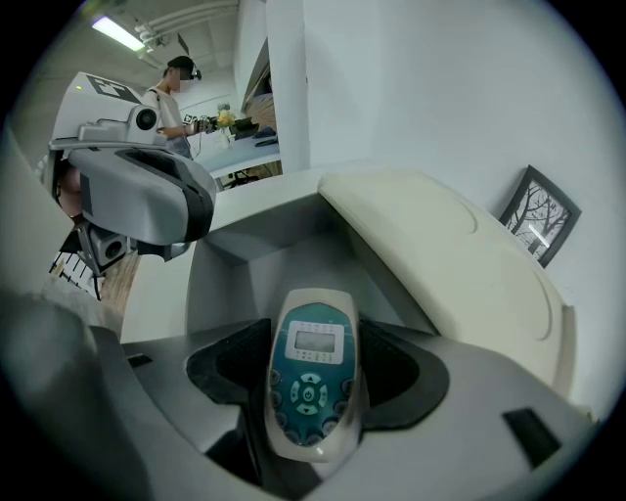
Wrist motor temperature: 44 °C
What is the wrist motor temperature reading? The wrist motor temperature is 44 °C.
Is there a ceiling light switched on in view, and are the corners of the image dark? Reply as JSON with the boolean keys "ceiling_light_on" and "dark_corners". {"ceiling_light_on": true, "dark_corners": true}
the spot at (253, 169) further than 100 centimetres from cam Yep
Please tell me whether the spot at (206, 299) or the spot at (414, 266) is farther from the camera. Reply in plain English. Of the spot at (206, 299) and the spot at (414, 266), the one farther from the camera is the spot at (206, 299).
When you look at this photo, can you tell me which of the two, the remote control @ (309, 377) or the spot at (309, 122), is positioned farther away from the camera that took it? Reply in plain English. Given the remote control @ (309, 377) and the spot at (309, 122), the farther one from the lens is the spot at (309, 122).
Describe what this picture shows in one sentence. A gripper holds a handheld device with a small screen and buttons in front of an open pale container, while a person wearing a cap stands at a table in the background.
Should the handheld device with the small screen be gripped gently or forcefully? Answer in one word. Gently
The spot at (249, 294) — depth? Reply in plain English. From the lens, the spot at (249, 294) is about 13.7 centimetres away.
